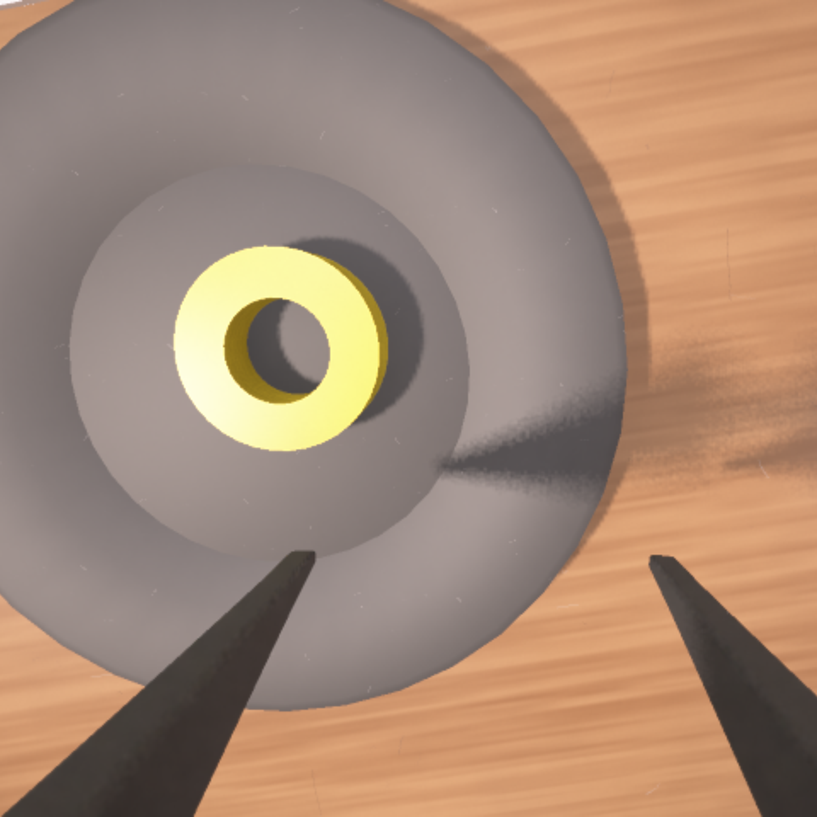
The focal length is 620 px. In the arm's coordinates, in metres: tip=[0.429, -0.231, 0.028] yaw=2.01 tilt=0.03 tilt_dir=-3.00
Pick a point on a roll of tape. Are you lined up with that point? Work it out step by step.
Roll of tape: at (232, 370)
Spot straight below the gripper: (481, 497)
Offset right in the picture ≈ -0.077 m
Offset up in the picture ≈ 0.044 m
Picture right, in the arm's axes = (cos(yaw), sin(yaw)) = (cos(2.01), sin(2.01)) = (-0.425, 0.905)
Picture up, in the arm's axes = (-sin(yaw), cos(yaw)) = (-0.905, -0.425)
Move = offset right · picture right + offset up · picture up = -0.077 · (-0.425, 0.905) + 0.044 · (-0.905, -0.425) = (-0.007, -0.088) m
Goal = tip + move = (0.429, -0.231) + (-0.007, -0.088) = (0.422, -0.319) m
Distance to move = √((-0.007)² + (-0.088)²) = 0.088 m
Lined up (within 0.02 m)? 0.088 ≥ 0.02, so no
